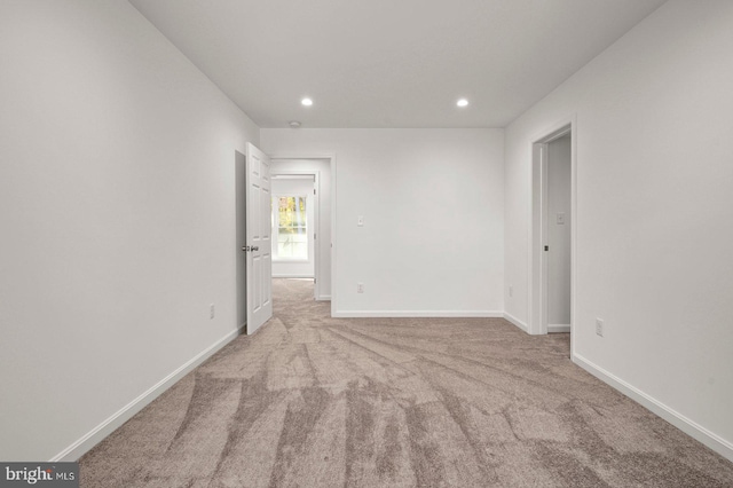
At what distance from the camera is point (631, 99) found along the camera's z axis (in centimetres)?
229

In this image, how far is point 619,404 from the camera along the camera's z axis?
2.18 meters

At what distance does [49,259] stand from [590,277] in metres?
3.30

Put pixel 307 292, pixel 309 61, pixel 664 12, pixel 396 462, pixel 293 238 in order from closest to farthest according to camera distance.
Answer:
pixel 396 462
pixel 664 12
pixel 309 61
pixel 307 292
pixel 293 238

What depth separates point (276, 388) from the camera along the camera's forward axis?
2.40m

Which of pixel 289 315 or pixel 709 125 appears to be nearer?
pixel 709 125

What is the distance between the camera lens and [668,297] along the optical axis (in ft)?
6.64

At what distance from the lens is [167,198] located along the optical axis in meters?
2.41

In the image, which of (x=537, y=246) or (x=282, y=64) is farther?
(x=537, y=246)

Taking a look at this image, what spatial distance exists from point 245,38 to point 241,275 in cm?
229

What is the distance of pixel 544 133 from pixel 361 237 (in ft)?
7.51

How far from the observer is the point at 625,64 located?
7.66 ft

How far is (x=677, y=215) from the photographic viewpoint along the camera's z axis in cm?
196

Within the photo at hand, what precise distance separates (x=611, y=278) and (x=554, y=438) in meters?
1.26

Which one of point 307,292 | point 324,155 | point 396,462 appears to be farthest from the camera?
point 307,292

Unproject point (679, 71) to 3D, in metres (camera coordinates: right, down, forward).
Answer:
(1.72, -0.95, 1.95)

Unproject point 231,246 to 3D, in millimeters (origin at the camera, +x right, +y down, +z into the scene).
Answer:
(-1344, 29, 3535)

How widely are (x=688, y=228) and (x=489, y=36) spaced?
5.42 feet

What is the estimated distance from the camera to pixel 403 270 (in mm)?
4488

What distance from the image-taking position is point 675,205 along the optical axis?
1971 millimetres

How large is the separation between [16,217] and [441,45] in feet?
8.30

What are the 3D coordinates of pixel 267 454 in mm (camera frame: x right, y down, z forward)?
(-469, 995, 1676)

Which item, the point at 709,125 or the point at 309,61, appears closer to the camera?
the point at 709,125
